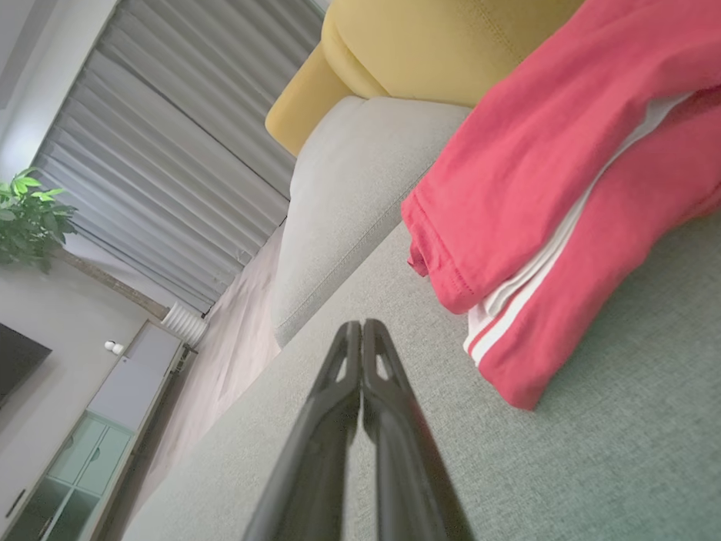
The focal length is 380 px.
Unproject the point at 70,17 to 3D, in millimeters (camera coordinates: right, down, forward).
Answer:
(-2322, -2031, 3075)

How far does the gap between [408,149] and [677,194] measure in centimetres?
56.6

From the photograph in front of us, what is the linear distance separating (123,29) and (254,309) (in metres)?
2.648

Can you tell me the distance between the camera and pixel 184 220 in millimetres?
3868

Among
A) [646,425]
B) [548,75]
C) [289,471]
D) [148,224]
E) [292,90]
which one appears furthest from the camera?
[148,224]

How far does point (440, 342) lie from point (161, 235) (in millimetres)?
4231

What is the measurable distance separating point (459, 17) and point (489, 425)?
53.2cm

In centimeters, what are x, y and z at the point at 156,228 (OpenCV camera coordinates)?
(-206.3, -42.5, 386.4)

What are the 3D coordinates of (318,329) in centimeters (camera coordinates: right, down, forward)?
(-4.8, 6.7, 42.5)

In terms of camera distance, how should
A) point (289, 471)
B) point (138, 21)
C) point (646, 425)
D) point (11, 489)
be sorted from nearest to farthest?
1. point (289, 471)
2. point (646, 425)
3. point (11, 489)
4. point (138, 21)

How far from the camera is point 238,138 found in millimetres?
3612

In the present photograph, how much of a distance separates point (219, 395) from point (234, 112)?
2.629 m

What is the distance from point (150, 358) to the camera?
2.762m

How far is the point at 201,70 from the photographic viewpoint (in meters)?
3.369

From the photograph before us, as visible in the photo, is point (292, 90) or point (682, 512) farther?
point (292, 90)

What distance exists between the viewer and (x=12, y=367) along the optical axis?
227.7 cm

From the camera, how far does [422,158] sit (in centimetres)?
64.2

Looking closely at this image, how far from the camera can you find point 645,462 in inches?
5.11

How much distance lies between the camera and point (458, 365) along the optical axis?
0.718ft

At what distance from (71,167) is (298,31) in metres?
2.427

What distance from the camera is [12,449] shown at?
2007 mm

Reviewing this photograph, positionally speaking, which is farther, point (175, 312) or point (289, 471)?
point (175, 312)

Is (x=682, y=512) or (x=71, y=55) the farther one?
(x=71, y=55)
